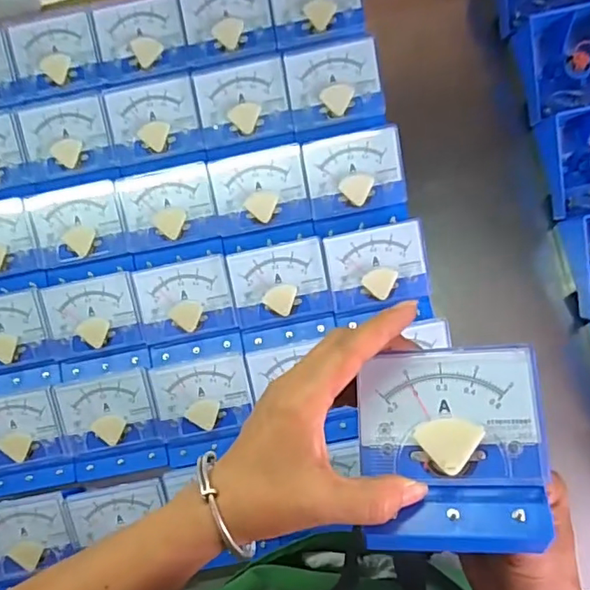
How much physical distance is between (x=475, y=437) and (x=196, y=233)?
0.35 metres

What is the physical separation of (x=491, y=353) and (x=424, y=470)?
0.07 meters

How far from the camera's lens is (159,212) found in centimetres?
52.8

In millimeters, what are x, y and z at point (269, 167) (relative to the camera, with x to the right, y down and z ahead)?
(-26, -116, 531)

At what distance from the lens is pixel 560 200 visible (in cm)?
53.7

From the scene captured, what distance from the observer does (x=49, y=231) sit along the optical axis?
0.52 meters

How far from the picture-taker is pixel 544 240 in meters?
0.56

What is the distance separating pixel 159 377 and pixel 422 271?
0.26 metres

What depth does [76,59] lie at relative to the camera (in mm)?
571

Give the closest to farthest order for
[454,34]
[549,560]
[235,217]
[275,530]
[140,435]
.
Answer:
[275,530] → [549,560] → [140,435] → [235,217] → [454,34]

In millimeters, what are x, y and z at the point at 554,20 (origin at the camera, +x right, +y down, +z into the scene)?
(241, -251, 571)

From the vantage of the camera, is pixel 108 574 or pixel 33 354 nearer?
pixel 108 574

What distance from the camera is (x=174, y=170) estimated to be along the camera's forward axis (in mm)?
527

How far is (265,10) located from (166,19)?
0.324ft

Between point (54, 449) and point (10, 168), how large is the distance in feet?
0.94

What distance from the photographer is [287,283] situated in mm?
506

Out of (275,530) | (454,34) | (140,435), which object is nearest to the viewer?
(275,530)

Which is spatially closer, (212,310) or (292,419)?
(292,419)

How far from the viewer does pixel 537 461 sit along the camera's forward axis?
0.26 metres

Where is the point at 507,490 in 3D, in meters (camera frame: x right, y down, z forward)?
(0.103, 0.097, 0.261)

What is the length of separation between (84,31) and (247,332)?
0.35m

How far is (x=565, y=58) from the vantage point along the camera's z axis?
574 mm
